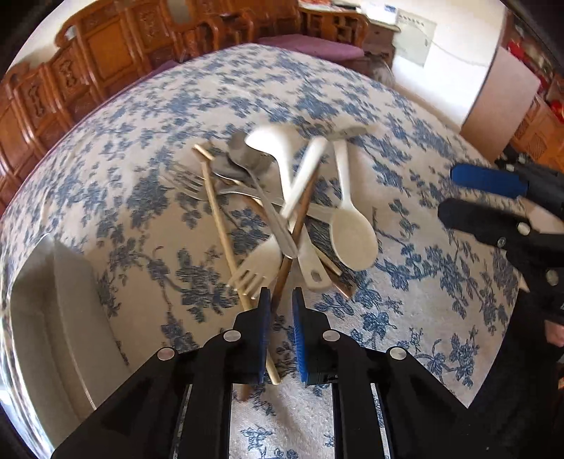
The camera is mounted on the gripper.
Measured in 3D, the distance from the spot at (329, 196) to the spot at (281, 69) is 32.3 cm.
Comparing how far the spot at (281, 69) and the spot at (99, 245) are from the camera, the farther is the spot at (281, 69).
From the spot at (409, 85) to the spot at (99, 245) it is 192.2 cm.
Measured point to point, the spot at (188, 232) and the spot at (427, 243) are 20.0 cm apart.
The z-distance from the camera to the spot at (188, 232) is 16.3 cm.
